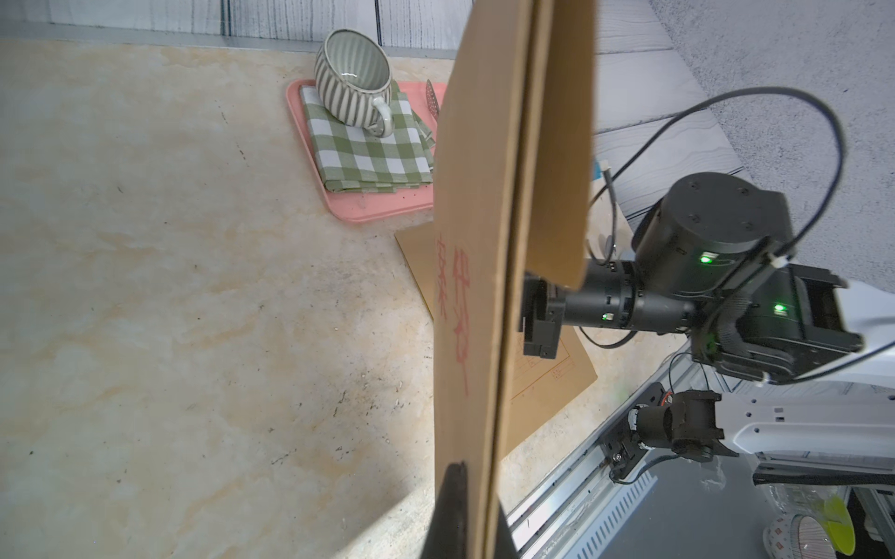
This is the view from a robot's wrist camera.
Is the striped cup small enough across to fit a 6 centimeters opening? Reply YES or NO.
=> NO
